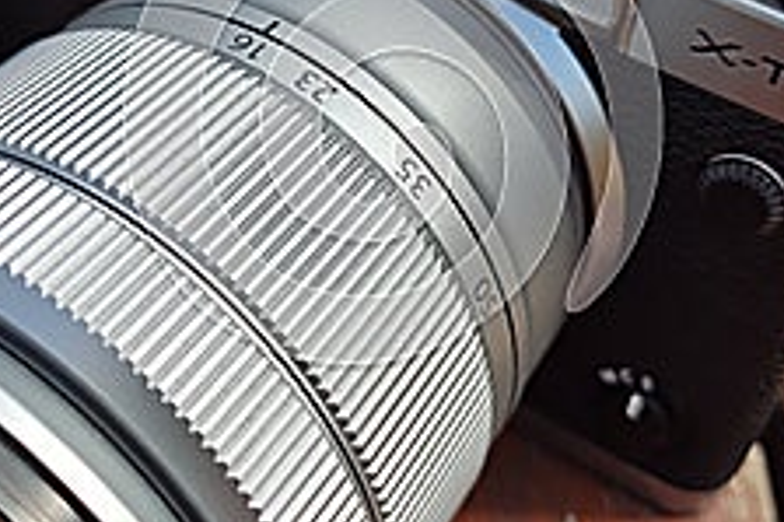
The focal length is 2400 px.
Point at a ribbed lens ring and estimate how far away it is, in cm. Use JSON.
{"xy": [271, 243], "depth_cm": 23.5}
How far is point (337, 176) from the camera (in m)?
0.24
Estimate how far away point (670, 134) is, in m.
0.26
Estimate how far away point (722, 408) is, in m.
0.28
